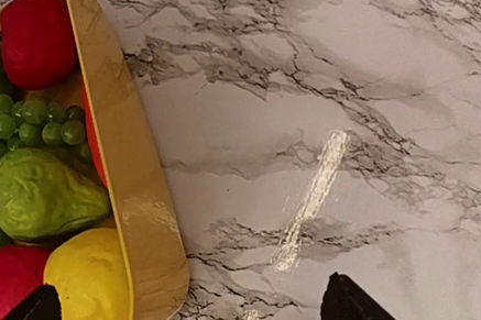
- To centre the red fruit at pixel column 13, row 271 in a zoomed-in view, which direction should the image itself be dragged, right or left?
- Right.
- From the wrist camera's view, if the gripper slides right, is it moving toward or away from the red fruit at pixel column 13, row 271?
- Away from.
